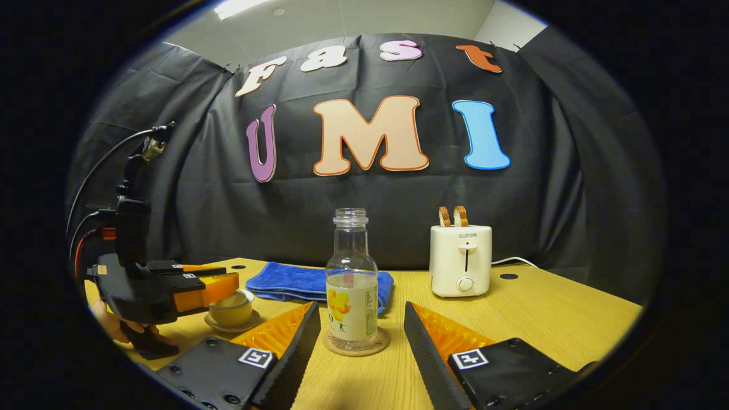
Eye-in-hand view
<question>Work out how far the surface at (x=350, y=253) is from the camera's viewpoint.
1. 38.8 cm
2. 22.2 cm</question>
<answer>2. 22.2 cm</answer>
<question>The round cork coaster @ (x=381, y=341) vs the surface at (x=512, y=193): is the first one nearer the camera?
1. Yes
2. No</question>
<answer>1. Yes</answer>
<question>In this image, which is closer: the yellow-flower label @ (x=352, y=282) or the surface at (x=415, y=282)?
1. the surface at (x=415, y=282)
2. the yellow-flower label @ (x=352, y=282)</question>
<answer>2. the yellow-flower label @ (x=352, y=282)</answer>
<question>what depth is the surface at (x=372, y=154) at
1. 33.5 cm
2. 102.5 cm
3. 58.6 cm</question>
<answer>3. 58.6 cm</answer>
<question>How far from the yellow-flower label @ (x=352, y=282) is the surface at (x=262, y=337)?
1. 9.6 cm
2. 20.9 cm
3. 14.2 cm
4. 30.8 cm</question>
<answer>3. 14.2 cm</answer>
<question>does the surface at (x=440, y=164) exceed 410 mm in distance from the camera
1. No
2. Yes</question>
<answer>2. Yes</answer>
